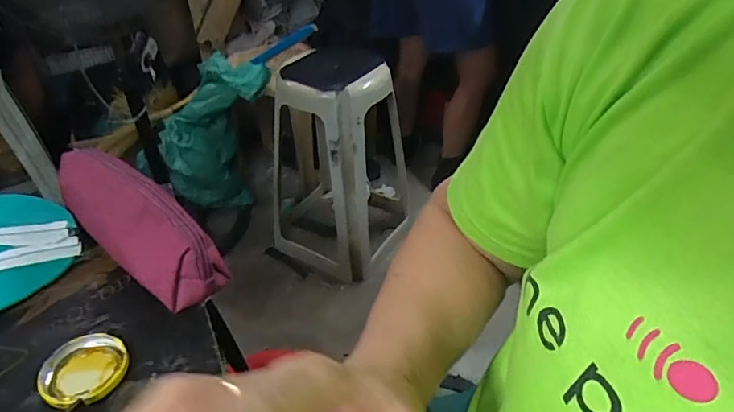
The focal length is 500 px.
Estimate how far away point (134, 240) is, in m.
0.429
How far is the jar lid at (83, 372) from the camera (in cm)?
37.6
